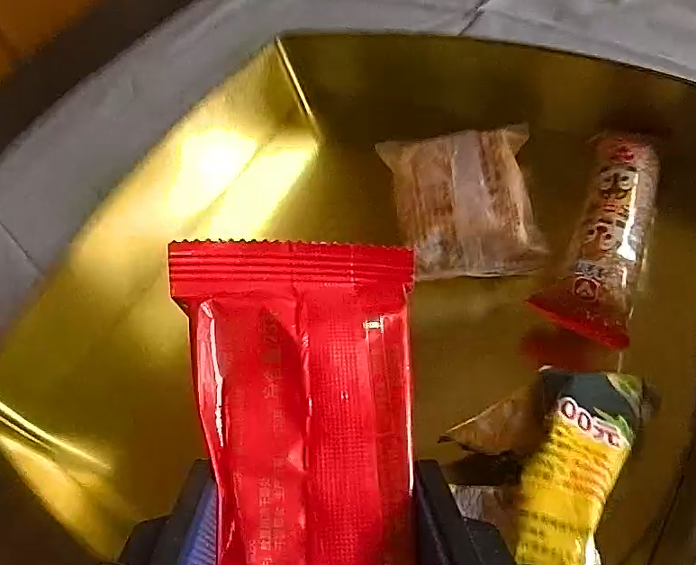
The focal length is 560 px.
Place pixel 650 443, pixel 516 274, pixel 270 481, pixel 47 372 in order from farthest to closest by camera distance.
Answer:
pixel 47 372 → pixel 516 274 → pixel 650 443 → pixel 270 481

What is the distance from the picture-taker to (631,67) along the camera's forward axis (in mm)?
214

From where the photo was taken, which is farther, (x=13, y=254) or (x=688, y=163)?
(x=13, y=254)

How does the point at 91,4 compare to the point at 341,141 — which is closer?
the point at 341,141

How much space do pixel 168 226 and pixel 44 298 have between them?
8.3cm

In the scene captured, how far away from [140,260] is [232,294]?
7.18 inches

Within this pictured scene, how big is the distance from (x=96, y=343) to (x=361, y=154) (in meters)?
0.178

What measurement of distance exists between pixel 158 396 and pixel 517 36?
311 mm

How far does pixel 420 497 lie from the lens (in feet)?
0.340

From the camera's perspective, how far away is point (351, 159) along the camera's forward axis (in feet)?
0.995

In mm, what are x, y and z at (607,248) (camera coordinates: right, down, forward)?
(98, -14, 194)

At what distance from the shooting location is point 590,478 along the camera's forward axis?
0.432 feet

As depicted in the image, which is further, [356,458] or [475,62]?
[475,62]

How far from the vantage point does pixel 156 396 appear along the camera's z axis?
9.75 inches

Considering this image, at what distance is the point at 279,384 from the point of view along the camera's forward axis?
11.8 centimetres

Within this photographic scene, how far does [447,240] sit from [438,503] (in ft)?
0.473

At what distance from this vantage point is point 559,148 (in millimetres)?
260

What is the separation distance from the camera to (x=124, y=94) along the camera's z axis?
0.448 metres

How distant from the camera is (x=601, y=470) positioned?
13.3 cm

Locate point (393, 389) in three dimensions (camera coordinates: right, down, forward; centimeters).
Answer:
(1.0, 2.3, 11.8)

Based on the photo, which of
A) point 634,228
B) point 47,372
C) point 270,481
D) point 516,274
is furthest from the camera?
point 47,372

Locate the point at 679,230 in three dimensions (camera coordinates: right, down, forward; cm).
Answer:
(15.0, -2.6, 21.8)

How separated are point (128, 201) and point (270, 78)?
0.394ft
